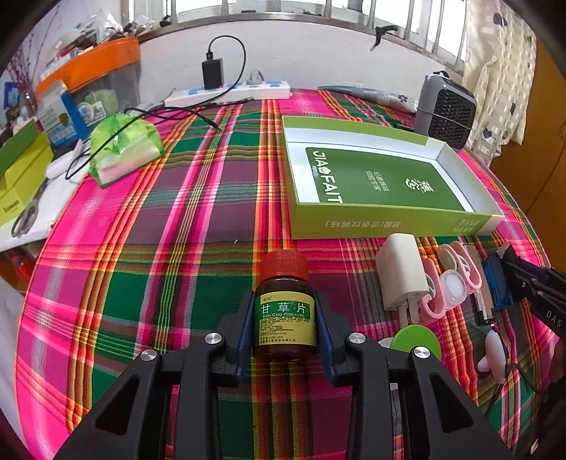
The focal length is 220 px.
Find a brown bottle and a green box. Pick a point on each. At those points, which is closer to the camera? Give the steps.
Brown bottle: at (286, 326), depth ≈ 8.9 cm
Green box: at (358, 179), depth ≈ 20.0 cm
Depths: 8.9 < 20.0
Closer: brown bottle
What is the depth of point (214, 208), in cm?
17.2
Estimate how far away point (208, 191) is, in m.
0.18
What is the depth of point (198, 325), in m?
0.12
